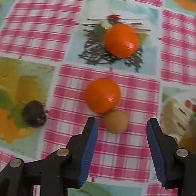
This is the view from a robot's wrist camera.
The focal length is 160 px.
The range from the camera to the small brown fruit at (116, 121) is 15.4 cm.
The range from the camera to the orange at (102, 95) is 15.0 cm.
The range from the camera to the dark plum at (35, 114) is 14.6 cm.
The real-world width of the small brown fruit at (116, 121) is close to 2.7 cm.
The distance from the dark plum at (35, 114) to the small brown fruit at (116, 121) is 8.4 cm.
